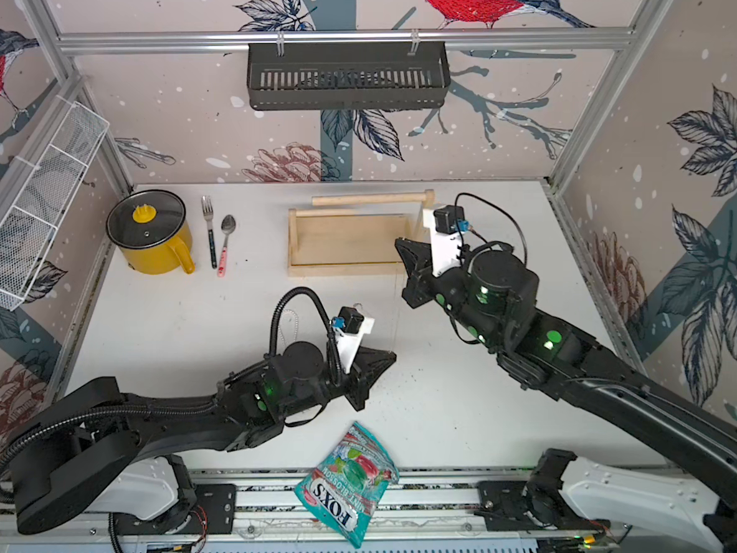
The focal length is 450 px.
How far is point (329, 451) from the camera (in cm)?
80.3
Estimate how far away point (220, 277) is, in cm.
104.6
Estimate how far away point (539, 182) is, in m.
1.236
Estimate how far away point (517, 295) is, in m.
0.488
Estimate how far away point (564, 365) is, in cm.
49.5
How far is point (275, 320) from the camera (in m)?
0.589
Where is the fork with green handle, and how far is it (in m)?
(206, 201), 1.178 m
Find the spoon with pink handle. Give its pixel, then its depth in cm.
(228, 223), 113.0 cm
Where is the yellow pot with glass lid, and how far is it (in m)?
(153, 230), 0.976 m
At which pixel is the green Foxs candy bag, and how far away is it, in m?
(361, 458), 0.761 m
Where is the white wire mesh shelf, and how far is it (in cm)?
(4, 275), 73.3 cm
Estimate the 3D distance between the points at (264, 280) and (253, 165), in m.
0.356
